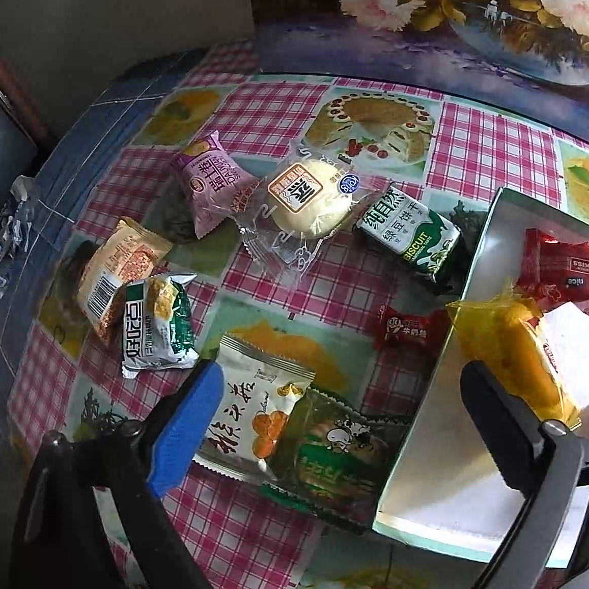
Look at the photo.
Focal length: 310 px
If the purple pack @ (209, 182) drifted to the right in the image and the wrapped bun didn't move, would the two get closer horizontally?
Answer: yes
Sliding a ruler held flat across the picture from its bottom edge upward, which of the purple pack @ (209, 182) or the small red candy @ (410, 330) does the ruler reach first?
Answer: the small red candy
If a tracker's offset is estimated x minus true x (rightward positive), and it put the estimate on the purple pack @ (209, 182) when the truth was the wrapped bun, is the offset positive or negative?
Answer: negative
